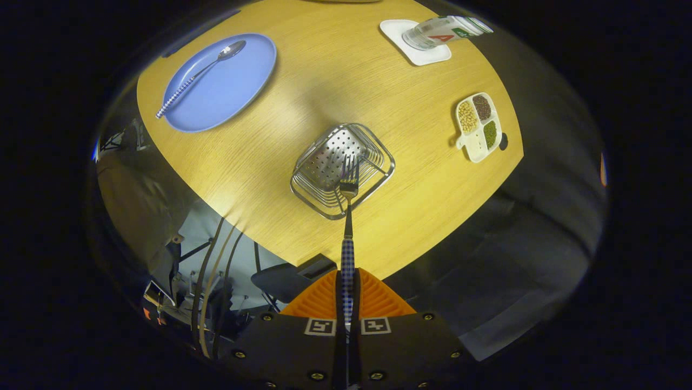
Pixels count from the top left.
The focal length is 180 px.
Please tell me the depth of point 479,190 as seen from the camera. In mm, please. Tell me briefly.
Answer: In camera coordinates, point 479,190 has a depth of 391 mm.
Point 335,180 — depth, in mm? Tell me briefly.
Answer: The camera sees point 335,180 at a depth of 281 mm.
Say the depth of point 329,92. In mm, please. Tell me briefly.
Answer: From the viewpoint of this photo, point 329,92 is 213 mm away.
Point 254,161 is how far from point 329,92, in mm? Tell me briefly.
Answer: Point 254,161 lies at a distance from point 329,92 of about 165 mm.
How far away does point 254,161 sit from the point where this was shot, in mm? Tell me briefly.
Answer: The camera sees point 254,161 at a depth of 238 mm.
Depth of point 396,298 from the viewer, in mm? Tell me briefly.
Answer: In this image, the depth of point 396,298 is roughly 89 mm.
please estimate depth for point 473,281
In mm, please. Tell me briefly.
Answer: Seen from the camera, point 473,281 lies at a depth of 503 mm.
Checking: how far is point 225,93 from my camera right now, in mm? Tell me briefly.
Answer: From where the picture was taken, point 225,93 is about 162 mm away.
